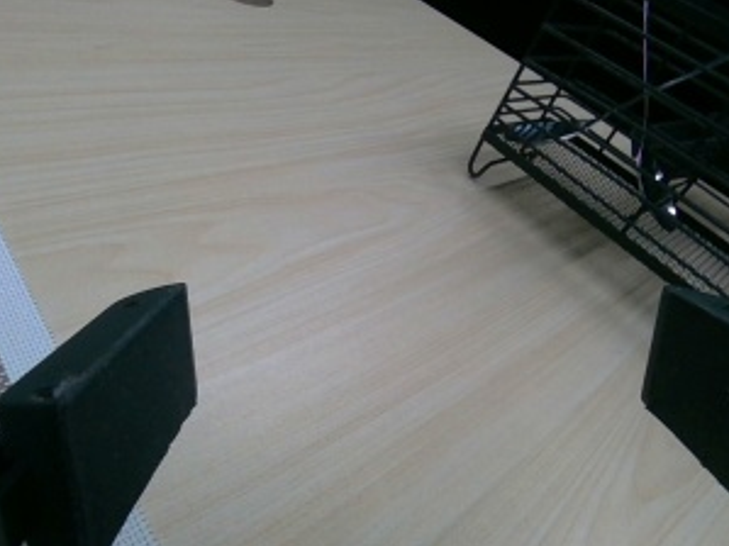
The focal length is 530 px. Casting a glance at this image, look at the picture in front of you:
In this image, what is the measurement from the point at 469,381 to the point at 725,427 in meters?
0.130

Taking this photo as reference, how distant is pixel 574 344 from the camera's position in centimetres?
24.2

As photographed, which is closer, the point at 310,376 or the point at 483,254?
the point at 310,376

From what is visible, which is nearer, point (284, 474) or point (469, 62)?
point (284, 474)

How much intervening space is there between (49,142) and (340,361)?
0.164 metres

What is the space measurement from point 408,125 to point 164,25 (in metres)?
0.178

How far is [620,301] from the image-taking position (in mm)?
281

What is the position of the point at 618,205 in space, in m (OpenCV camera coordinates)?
(0.173, -0.046, 0.356)

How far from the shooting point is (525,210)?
0.321m

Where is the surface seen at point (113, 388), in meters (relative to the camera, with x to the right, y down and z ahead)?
(-0.032, 0.015, 0.069)

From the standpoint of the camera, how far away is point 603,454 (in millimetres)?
199

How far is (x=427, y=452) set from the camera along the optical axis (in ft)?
0.582

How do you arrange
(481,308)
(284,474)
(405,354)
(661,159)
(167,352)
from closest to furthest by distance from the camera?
(167,352) → (284,474) → (405,354) → (481,308) → (661,159)

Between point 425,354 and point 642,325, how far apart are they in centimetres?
13.3

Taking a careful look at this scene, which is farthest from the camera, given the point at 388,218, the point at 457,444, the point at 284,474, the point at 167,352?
the point at 388,218

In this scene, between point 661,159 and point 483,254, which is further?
point 661,159

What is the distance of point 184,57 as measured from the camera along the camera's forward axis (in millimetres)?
333

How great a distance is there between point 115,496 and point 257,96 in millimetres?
290

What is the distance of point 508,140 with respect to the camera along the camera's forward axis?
31.0cm

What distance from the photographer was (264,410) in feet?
0.559

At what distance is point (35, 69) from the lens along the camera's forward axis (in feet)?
0.899

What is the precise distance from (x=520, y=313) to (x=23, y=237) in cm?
20.7

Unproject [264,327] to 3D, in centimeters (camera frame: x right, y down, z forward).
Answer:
(-3.7, 2.0, 19.5)
